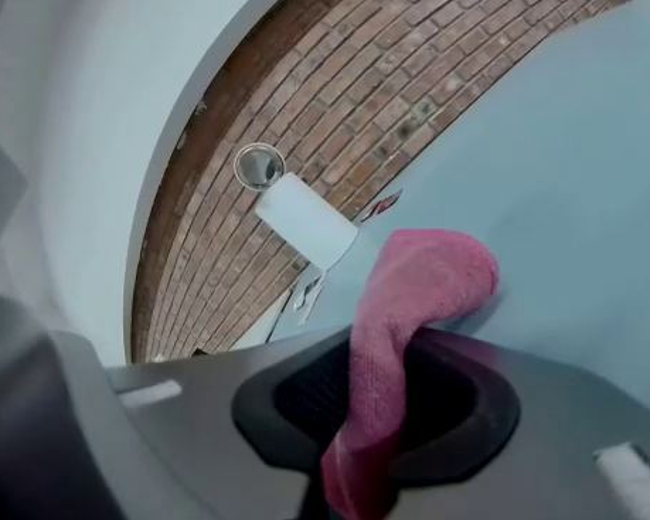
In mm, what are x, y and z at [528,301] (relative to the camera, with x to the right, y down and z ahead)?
(99, 26, 77)

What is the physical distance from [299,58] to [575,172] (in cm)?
73.0

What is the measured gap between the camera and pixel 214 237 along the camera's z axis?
0.866 metres

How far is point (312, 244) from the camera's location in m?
0.481

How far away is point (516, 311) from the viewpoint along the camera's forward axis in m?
0.082

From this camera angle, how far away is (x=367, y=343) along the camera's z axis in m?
0.087

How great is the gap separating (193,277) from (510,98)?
4.256 feet

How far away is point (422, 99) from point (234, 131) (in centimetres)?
61.5

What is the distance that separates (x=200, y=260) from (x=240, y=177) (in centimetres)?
56.8

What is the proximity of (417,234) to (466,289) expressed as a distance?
36 millimetres

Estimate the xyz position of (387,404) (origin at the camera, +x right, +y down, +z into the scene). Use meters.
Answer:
(0.023, 0.062, 0.082)

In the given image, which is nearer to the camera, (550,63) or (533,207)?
(533,207)

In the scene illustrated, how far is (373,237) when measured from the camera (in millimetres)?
384

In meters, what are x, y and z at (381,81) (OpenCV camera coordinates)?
(0.136, -0.505, 0.465)

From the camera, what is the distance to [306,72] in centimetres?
50.3

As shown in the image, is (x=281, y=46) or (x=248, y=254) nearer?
(x=281, y=46)

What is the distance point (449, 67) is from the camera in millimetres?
387

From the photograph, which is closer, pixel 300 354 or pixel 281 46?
pixel 300 354

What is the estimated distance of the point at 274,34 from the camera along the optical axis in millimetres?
460

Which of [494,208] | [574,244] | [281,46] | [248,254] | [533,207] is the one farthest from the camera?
[248,254]

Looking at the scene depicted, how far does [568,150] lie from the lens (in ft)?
0.259

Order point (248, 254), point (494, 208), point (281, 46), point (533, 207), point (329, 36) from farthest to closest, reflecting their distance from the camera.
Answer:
point (248, 254) → point (281, 46) → point (329, 36) → point (494, 208) → point (533, 207)

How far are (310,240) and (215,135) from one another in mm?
553
